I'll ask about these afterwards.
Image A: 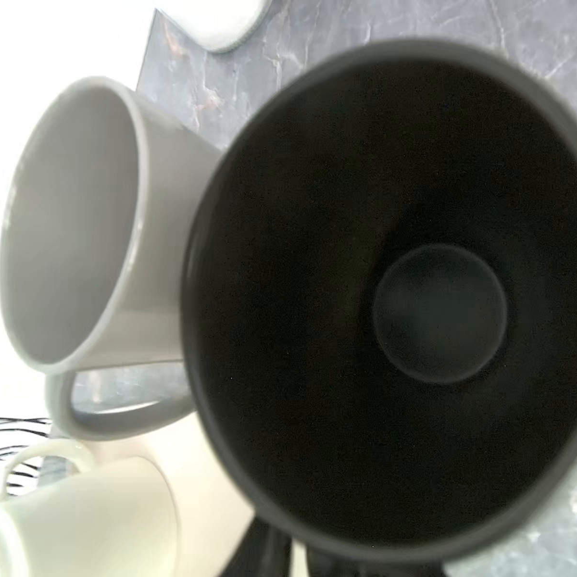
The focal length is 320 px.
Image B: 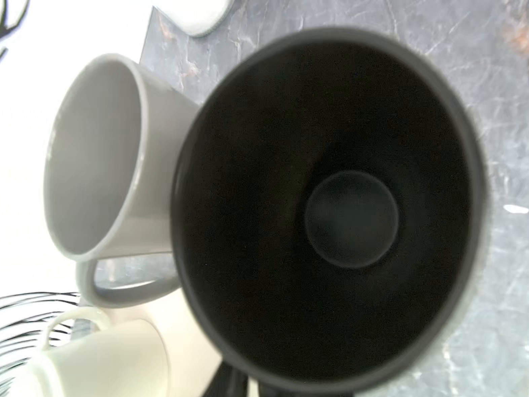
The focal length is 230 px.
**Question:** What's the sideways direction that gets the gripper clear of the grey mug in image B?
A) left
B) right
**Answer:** B) right

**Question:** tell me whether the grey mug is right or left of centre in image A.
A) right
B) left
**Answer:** B) left

